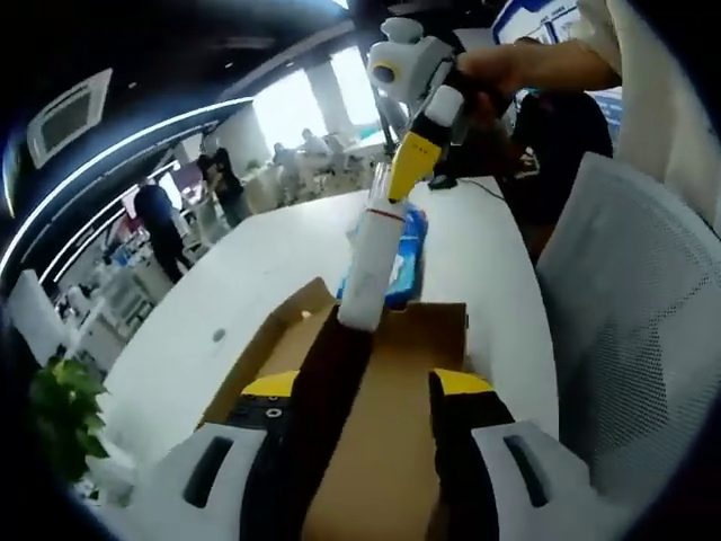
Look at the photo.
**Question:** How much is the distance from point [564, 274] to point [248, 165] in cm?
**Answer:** approx. 535.3 cm

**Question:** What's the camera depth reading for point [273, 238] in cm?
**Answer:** approx. 76.3 cm

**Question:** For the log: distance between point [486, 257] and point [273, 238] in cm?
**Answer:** approx. 65.8 cm

